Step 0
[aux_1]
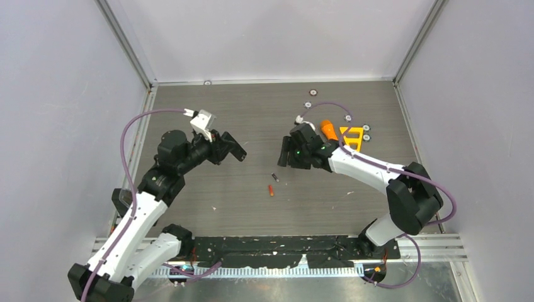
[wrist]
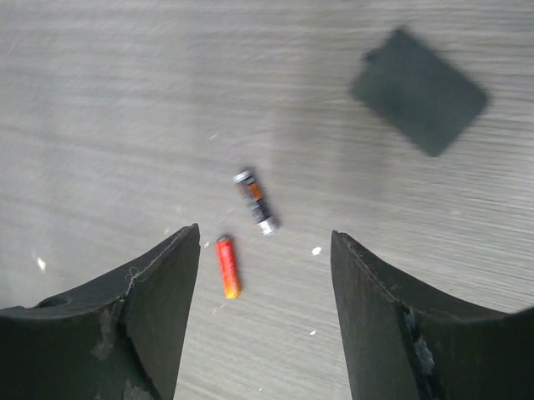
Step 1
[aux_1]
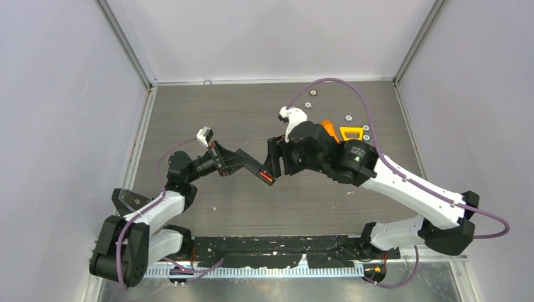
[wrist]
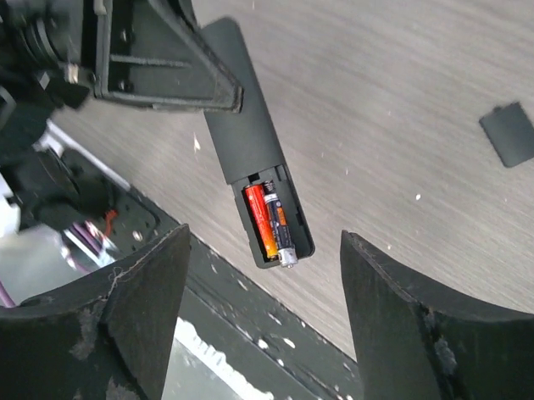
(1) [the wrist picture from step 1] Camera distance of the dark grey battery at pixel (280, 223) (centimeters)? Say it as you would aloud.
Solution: Twenty-one centimetres.
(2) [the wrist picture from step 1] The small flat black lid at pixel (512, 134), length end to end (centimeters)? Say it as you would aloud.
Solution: Six centimetres.
